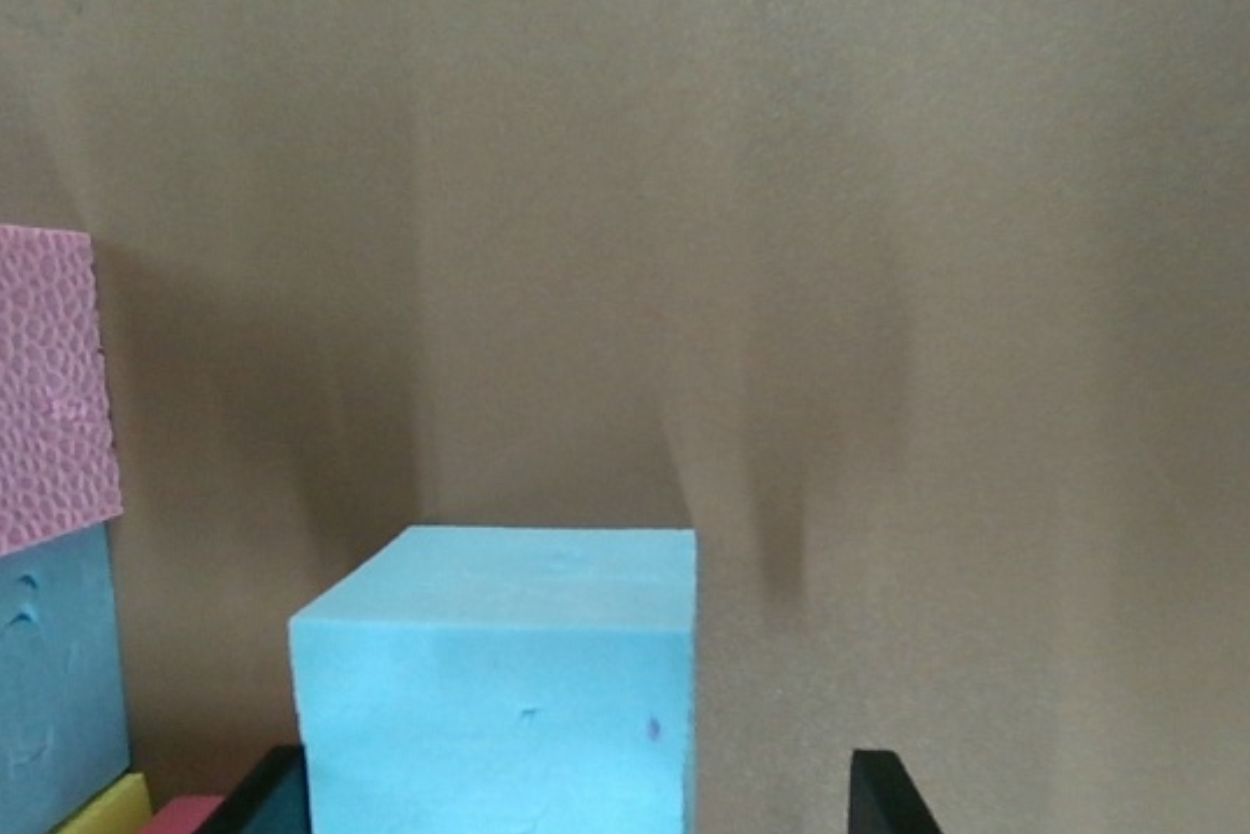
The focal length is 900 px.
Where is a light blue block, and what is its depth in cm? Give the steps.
Position in the image: (500, 760)
Edges: (308, 756), (694, 760)
Size in pixels = √((694 - 308)² + (760 - 756)²) = 386 px
True size ≈ 5.8 cm
Depth = focal length · true size / size in pixels = 900 · 5.8 / 386 = 13.5 cm
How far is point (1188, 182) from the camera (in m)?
0.17
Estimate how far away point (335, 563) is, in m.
0.19
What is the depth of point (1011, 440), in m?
0.18
